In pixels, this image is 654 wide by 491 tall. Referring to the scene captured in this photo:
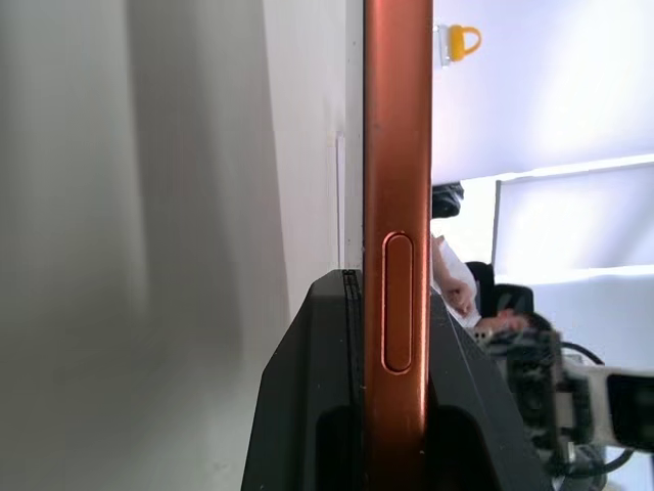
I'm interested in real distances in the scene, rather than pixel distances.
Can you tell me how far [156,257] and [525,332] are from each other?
0.854 ft

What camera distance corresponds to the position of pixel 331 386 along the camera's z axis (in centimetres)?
6.2

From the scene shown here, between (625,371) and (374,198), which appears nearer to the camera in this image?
(374,198)

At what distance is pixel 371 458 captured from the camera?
0.190ft

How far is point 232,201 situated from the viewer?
13.7 centimetres

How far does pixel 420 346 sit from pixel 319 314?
2.1cm

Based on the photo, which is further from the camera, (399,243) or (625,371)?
(625,371)

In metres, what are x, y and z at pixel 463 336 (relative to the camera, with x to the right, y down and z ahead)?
(0.025, 0.017, 0.074)

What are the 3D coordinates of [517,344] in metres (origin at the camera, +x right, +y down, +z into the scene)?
(0.128, 0.067, 0.268)

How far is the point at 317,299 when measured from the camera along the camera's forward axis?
0.077m

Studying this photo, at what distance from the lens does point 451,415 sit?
0.060m

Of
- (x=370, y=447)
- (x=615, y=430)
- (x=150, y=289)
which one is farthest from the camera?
(x=615, y=430)

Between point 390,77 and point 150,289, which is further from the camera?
point 150,289

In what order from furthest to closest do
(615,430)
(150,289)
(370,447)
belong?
(615,430) > (150,289) > (370,447)

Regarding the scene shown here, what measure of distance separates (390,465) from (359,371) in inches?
0.55

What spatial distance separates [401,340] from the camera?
5.8 centimetres

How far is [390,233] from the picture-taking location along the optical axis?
2.34 inches

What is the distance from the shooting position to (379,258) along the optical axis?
59 millimetres

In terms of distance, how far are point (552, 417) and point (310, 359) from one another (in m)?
0.243

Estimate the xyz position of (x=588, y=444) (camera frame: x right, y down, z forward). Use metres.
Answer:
(0.160, 0.123, 0.242)

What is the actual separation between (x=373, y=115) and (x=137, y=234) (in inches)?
2.52

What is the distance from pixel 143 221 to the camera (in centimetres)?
9.6
